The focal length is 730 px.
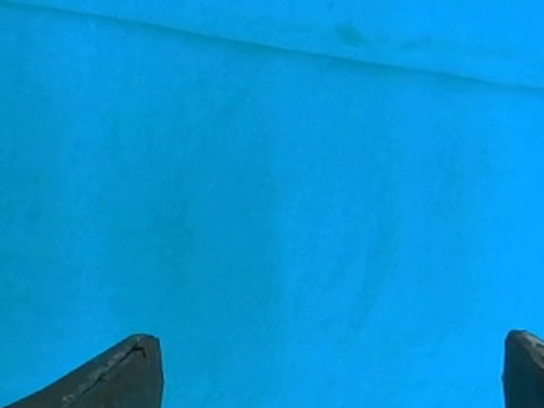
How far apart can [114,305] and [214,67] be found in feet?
0.299

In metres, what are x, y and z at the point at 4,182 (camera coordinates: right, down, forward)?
(-0.084, -0.006, 0.236)

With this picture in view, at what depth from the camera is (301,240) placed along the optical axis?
0.909ft

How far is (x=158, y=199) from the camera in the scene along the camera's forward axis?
255mm

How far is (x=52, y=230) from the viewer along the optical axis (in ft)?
0.789

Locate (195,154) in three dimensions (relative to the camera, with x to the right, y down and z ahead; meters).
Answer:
(-0.027, -0.017, 0.262)

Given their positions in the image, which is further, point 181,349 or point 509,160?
point 509,160

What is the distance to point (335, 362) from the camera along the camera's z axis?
280 millimetres

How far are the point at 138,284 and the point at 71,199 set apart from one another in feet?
0.118

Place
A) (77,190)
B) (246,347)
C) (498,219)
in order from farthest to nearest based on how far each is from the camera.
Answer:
(498,219) → (246,347) → (77,190)

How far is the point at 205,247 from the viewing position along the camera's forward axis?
0.262 meters

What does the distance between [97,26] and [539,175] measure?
0.202 metres

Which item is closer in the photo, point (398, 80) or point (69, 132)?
point (69, 132)

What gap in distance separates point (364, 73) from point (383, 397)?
0.430 feet

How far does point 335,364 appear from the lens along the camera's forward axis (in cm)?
28.0

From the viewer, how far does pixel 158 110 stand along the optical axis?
0.257 metres

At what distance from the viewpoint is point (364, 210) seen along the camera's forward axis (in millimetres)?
289

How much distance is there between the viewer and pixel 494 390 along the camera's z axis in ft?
1.024

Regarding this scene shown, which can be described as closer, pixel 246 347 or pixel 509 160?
pixel 246 347

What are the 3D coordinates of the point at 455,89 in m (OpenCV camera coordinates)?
(0.079, -0.049, 0.310)

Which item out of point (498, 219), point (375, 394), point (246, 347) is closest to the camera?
point (246, 347)

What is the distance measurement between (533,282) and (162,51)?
193mm

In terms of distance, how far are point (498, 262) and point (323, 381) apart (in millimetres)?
99
